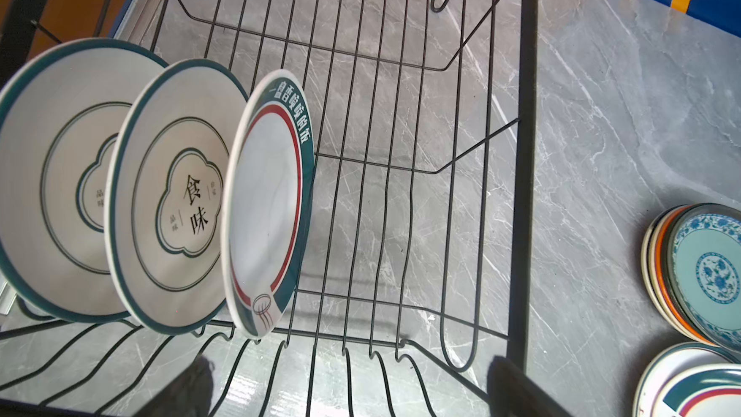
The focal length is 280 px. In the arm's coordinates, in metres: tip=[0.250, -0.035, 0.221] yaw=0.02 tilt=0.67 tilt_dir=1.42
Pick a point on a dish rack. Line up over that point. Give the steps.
Dish rack: pixel (410, 348)
Spot straight below the gripper: (321, 305)
Offset right in the picture ≈ 0.095 m
Offset up in the picture ≈ -0.044 m
Picture right, in the arm's axes = (cos(yaw), sin(yaw)) = (cos(0.02), sin(0.02)) = (1.000, 0.020)
Picture up, in the arm's axes = (-sin(yaw), cos(yaw)) = (-0.020, 1.000)
Move = offset right × picture right + offset up × picture up = 0.095 × (1.000, 0.020) + (-0.044) × (-0.020, 1.000) = (0.096, -0.042) m
Target = tip + move = (0.250, -0.035) + (0.096, -0.042) = (0.346, -0.077) m
Length of the move = √(0.096² + (-0.042)²) = 0.105 m
Lined up before moving (within 0.02 m)? 0.105 ≥ 0.02, so no
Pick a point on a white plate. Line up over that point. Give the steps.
White plate: pixel (269, 177)
Spot straight below the gripper: (321, 305)
Offset right in the picture ≈ -0.044 m
Offset up in the picture ≈ 0.097 m
Picture right, in the arm's axes = (cos(yaw), sin(yaw)) = (cos(0.02), sin(0.02)) = (1.000, 0.020)
Picture up, in the arm's axes = (-sin(yaw), cos(yaw)) = (-0.020, 1.000)
Move = offset right × picture right + offset up × picture up = -0.044 × (1.000, 0.020) + 0.097 × (-0.020, 1.000) = (-0.046, 0.096) m
Target = tip + move = (0.250, -0.035) + (-0.046, 0.096) = (0.204, 0.061) m
Length of the move = √((-0.046)² + 0.096²) = 0.106 m
Lined up before moving (within 0.02 m)? 0.106 ≥ 0.02, so no
